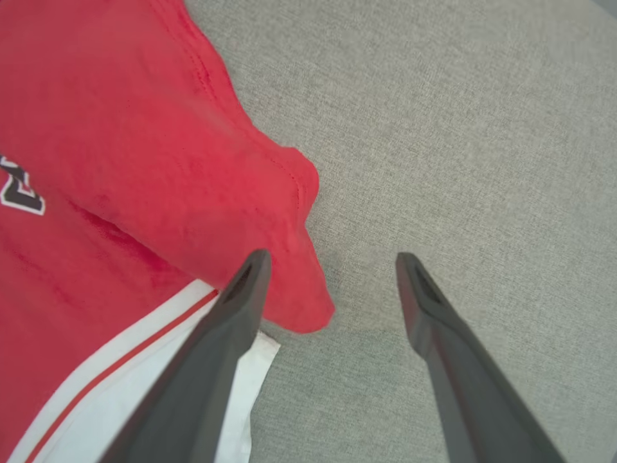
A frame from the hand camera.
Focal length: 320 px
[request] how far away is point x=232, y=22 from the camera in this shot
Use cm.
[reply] Depth: 16.8 centimeters.
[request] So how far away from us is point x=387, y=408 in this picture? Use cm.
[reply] 18.9 centimeters from the camera.
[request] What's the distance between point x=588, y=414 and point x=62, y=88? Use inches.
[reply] Straight line: 15.1 inches.
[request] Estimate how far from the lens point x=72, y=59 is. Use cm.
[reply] I'd say 15.1 centimeters.
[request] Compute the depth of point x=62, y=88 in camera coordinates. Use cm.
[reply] 15.2 centimeters or so.
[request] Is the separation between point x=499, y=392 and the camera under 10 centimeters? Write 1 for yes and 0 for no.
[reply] 1
